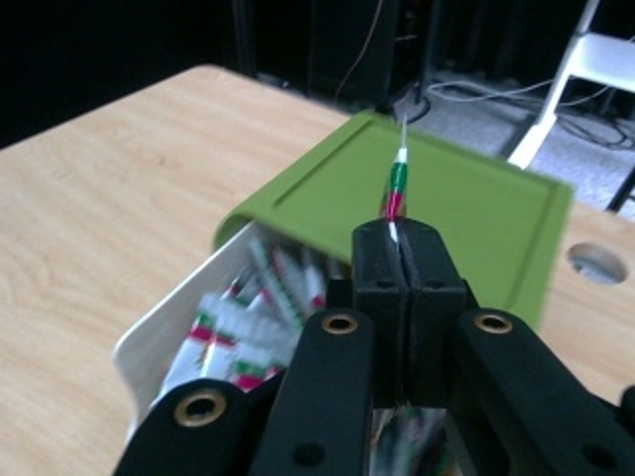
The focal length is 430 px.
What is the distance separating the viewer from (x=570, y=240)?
38.3 cm

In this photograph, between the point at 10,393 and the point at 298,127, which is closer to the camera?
the point at 10,393

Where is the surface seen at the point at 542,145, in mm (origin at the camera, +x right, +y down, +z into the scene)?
(902, -369, 1659)

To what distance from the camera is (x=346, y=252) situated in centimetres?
18.8

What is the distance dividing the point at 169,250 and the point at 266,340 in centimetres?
18.6

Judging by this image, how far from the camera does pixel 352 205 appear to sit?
217mm

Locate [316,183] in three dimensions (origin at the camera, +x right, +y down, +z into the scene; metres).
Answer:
(0.000, -0.029, 0.229)

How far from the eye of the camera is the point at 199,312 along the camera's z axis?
20.1 cm

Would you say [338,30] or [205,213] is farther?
[338,30]

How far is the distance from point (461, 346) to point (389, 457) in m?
0.124

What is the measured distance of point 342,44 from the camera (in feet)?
5.107

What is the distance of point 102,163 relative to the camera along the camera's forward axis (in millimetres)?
450

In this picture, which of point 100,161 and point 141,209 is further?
point 100,161

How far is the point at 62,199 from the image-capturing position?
1.335 ft

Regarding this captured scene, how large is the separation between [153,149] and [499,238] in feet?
1.265

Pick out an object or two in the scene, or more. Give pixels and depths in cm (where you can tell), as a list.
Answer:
- thin packet (397,183)
- lid (445,209): 21.7 cm
- tray (167,328): 19.2 cm

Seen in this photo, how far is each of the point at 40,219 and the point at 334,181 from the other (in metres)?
0.292

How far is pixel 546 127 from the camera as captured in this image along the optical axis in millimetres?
1713
